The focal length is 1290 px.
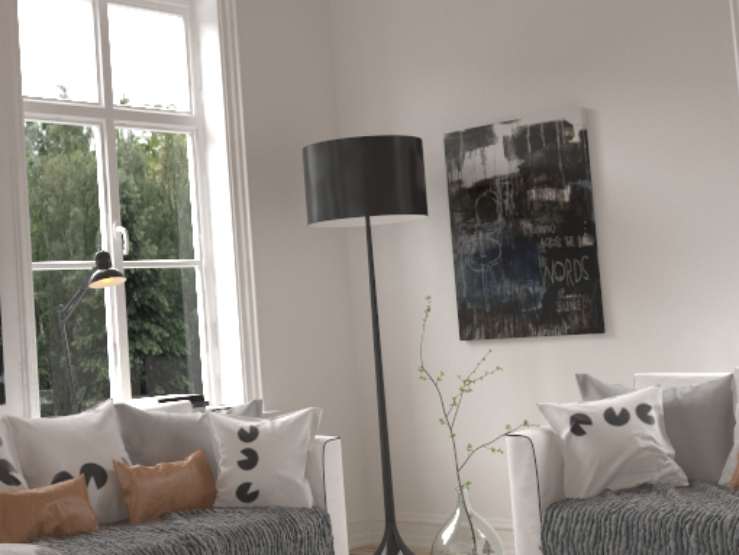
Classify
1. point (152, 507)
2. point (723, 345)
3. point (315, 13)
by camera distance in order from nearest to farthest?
point (152, 507) → point (723, 345) → point (315, 13)

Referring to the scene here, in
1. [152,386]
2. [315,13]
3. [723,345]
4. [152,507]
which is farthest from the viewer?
[315,13]

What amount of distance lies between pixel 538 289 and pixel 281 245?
1.15m

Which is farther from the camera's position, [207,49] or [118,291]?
[207,49]

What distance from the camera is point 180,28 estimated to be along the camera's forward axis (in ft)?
18.4

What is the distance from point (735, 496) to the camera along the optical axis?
3832mm

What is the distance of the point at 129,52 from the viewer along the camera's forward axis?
5380mm

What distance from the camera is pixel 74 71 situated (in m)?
5.15

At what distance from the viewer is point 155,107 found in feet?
17.9

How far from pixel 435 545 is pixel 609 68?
6.51 feet

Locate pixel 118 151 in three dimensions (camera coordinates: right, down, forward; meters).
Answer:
(-1.05, -0.53, 5.29)

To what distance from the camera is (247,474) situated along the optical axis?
4.29 meters

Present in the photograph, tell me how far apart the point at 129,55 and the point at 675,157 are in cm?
227

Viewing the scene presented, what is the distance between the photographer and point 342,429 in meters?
5.93

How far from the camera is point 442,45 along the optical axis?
569cm

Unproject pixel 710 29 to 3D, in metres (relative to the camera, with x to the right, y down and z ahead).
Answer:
(1.28, -0.93, 4.90)

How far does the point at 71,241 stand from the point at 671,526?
257 centimetres

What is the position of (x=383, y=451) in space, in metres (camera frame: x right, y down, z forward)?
(0.05, 0.71, 5.29)

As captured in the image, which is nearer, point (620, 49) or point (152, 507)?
point (152, 507)

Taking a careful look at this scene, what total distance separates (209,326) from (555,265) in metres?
1.50

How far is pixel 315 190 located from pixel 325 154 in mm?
158

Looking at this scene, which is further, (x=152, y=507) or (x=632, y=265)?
(x=632, y=265)

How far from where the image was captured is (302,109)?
5.89m
